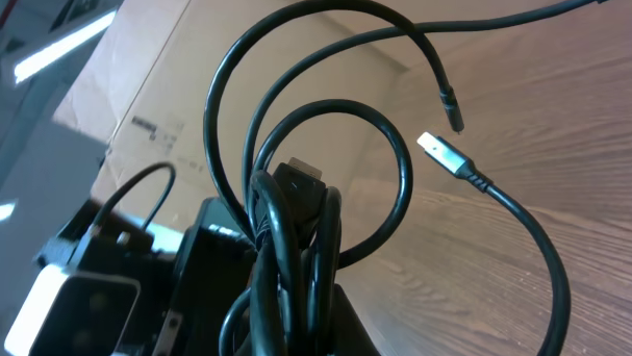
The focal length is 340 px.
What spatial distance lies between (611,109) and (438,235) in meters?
0.296

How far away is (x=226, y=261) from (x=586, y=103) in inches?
19.14

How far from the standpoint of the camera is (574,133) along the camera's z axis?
430 mm

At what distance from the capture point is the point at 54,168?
3.336 meters

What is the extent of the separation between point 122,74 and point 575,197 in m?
1.060

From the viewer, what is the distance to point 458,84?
29.37 inches

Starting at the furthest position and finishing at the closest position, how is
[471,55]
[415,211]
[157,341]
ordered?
1. [471,55]
2. [415,211]
3. [157,341]

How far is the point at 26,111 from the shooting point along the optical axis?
3.264m

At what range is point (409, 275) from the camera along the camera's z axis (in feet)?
1.998

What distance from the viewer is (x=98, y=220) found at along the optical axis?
0.220m

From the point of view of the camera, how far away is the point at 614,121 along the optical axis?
15.33 inches

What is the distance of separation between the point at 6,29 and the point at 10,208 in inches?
64.47

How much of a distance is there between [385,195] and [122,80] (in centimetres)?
78.8

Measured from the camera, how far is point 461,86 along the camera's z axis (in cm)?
72.8

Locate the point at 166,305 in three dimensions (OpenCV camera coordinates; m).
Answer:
(-0.093, 0.079, 0.210)

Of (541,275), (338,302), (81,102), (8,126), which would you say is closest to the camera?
(338,302)

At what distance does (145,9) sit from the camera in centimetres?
95.9

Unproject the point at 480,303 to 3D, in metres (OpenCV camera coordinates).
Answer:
(0.220, 0.167, 0.447)

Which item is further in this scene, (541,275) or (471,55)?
(471,55)

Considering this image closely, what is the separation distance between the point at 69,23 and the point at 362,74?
358.1 centimetres

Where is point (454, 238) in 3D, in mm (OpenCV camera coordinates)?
(225, 99, 545)

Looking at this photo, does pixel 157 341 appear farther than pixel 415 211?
No

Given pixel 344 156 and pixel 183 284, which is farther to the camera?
pixel 344 156
